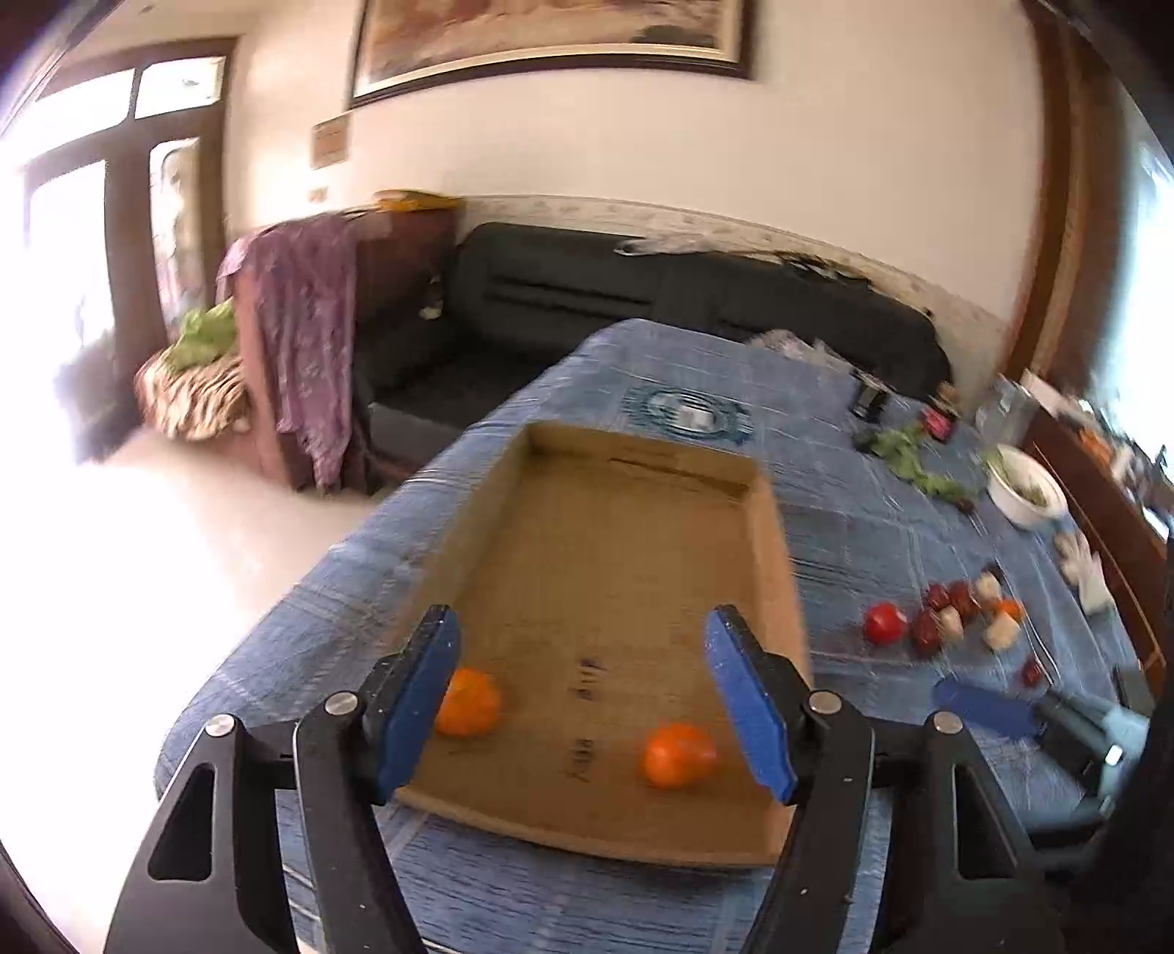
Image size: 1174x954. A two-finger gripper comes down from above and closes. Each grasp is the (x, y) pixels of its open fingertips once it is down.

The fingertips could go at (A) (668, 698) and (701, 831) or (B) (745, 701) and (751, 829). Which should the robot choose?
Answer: A

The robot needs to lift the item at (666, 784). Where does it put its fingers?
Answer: [[632, 729], [716, 797]]

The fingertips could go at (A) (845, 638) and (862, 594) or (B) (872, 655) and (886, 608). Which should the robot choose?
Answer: B

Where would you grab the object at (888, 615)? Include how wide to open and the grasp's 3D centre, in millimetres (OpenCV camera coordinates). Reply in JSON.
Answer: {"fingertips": [[863, 594], [894, 668]], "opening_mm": 68, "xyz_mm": [210, 97, 262]}

